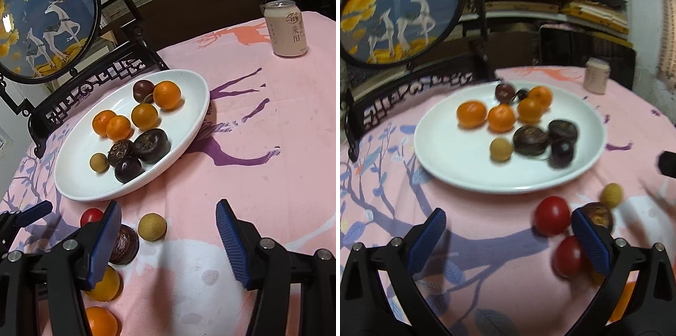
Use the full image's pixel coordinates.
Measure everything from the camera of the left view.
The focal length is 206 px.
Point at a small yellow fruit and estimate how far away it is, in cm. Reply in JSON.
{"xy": [152, 226], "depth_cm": 16.7}
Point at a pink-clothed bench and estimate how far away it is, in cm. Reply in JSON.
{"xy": [323, 141], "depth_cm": 15.7}
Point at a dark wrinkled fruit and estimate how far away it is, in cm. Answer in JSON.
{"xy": [126, 244], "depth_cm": 16.7}
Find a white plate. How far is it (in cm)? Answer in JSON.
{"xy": [192, 134], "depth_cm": 19.8}
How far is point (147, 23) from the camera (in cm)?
97.4
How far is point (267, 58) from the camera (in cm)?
29.3
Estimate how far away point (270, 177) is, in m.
0.166
